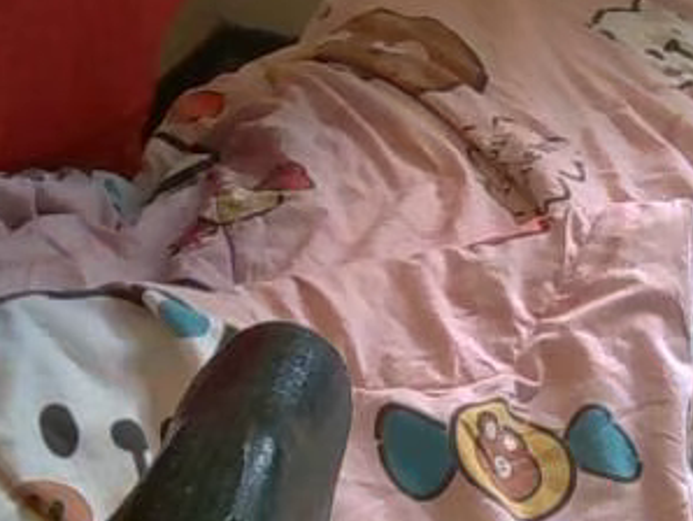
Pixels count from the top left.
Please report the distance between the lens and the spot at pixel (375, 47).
87.9cm.

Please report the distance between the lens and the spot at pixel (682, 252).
57.3cm.

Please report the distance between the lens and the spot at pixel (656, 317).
54.0cm.

